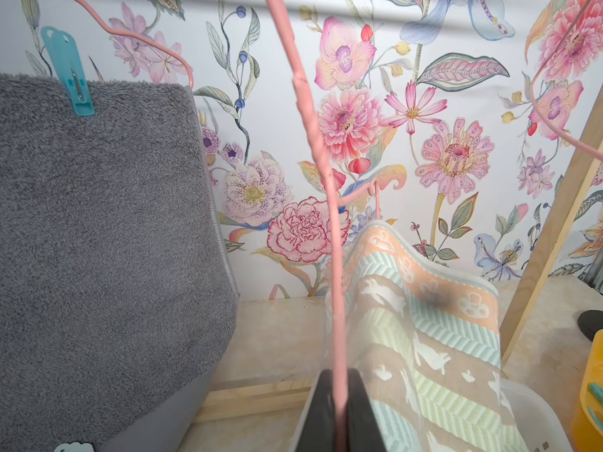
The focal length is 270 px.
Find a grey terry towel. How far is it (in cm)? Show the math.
Pixel: (101, 297)
Edges: (99, 83), (99, 445)
Size in the image = 445 - 83 = 362 px
True size ≈ 32.6 cm
Distance = focal length · true size / size in the image = 270 · 32.6 / 362 = 24.3 cm
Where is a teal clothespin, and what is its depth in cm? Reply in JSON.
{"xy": [58, 40], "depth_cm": 20.3}
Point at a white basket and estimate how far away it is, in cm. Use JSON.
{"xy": [538, 422], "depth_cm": 30.0}
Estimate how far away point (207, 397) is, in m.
0.35
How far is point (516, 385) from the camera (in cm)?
32.1
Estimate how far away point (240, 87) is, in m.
0.39
